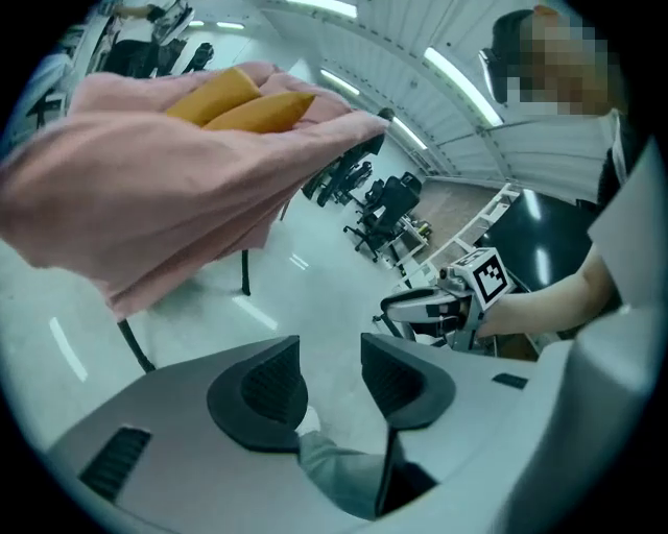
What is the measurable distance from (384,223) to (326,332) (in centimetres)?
148.9

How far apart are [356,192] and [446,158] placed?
292.9 centimetres

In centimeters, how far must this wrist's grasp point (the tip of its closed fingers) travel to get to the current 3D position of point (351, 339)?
90.7

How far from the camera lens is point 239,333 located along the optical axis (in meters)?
0.529

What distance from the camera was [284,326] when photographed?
0.683 meters

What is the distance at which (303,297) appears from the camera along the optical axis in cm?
89.1

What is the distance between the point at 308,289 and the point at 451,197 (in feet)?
12.984

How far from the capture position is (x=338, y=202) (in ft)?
11.142

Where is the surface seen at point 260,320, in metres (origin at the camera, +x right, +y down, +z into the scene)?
(-0.309, 0.255, 0.625)

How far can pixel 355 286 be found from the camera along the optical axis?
1.376 m

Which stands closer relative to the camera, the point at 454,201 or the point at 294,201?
the point at 294,201

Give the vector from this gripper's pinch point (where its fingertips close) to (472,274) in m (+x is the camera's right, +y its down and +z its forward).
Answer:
(0.177, -0.036, 0.056)

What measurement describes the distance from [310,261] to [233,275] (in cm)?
59.8

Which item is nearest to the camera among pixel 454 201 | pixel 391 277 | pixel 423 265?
pixel 423 265

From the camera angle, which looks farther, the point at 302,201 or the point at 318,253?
the point at 302,201

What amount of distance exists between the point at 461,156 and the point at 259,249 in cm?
454.7

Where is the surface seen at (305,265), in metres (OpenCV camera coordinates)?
(-0.188, 0.025, 1.102)

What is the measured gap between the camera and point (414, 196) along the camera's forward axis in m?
1.554

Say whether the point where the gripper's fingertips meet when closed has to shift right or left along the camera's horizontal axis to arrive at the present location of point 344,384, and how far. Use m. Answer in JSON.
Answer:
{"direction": "right", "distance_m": 0.056}

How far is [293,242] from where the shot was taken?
3.943 feet

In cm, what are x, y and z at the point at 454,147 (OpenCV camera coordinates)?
(280.9, -262.7, 257.6)

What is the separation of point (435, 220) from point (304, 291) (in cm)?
342.5

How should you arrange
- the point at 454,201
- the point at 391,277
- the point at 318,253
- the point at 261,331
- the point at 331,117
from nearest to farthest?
the point at 331,117 → the point at 261,331 → the point at 318,253 → the point at 391,277 → the point at 454,201

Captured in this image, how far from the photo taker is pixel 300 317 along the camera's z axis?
778 mm

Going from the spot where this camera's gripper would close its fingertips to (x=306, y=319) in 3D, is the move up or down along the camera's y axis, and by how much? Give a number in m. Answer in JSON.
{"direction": "down", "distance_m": 0.252}

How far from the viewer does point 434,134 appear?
276.5 centimetres
